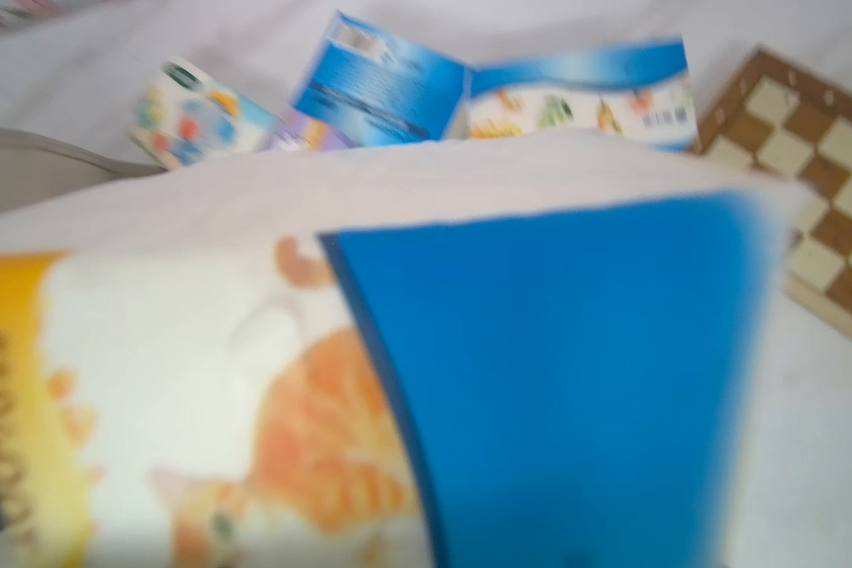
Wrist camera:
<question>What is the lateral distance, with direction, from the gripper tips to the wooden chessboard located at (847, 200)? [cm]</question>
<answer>28.7 centimetres right</answer>
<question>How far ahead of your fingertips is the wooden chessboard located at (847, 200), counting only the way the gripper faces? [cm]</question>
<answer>17.5 centimetres</answer>
